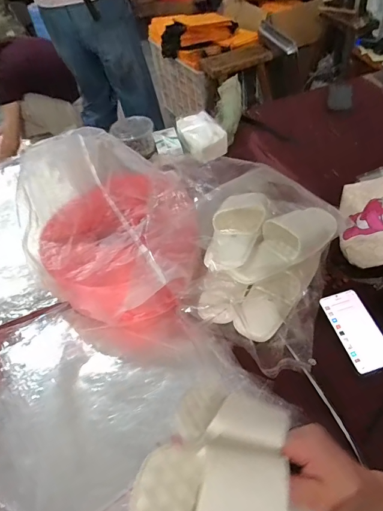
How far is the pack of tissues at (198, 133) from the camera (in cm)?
94.7
